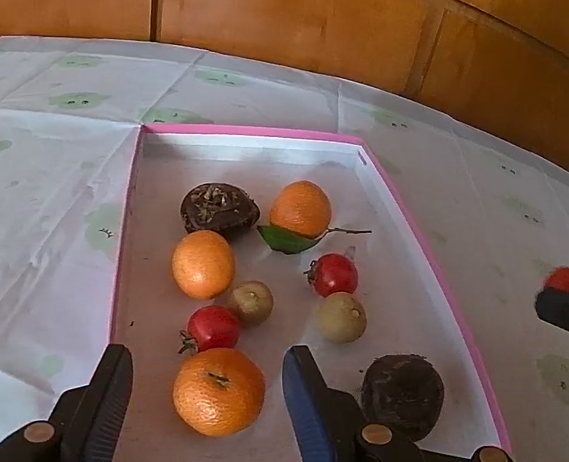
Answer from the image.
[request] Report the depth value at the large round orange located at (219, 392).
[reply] approx. 0.153 m
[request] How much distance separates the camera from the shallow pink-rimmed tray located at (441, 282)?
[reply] approx. 0.242 m
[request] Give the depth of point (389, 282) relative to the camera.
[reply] approx. 0.270 m
